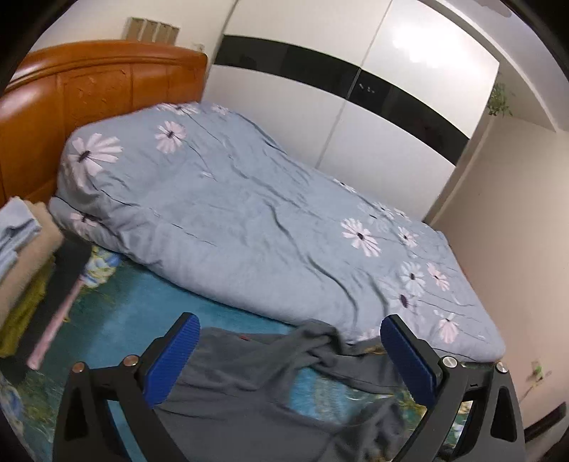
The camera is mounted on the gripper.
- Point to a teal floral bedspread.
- column 142, row 302
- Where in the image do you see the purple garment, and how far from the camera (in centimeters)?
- I don't see any purple garment in this image.
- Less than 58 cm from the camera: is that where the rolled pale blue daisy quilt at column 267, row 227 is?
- no
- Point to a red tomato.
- The camera can't see the red tomato from here.
